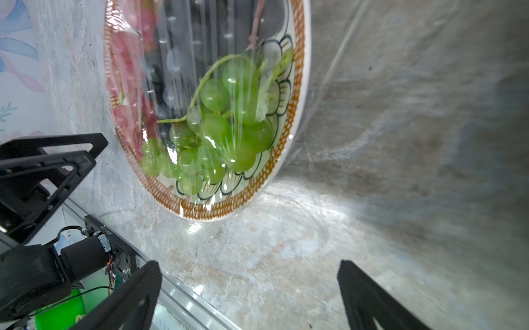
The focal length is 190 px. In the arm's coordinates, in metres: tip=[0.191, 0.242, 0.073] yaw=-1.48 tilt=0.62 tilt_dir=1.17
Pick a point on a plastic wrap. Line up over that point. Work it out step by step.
Plastic wrap: pixel (208, 64)
Where the gripper would land: (297, 218)
Error right in the picture ≈ -0.044 m
Error up in the picture ≈ 0.101 m
Picture right, in the arm's axes = (cos(yaw), sin(yaw)) = (cos(-1.48), sin(-1.48)) = (0.091, -0.996)
Picture up, in the arm's axes = (-sin(yaw), cos(yaw)) = (0.996, 0.091)
Move = error right * picture right + error up * picture up = -0.044 * (0.091, -0.996) + 0.101 * (0.996, 0.091) = (0.097, 0.053) m
Goal = tip + move = (0.191, 0.242) + (0.097, 0.053) = (0.288, 0.295) m
Distance to move = sqrt(0.097^2 + 0.053^2) = 0.111 m
Lined up already (within 0.02 m)? 0.111 >= 0.02, so no
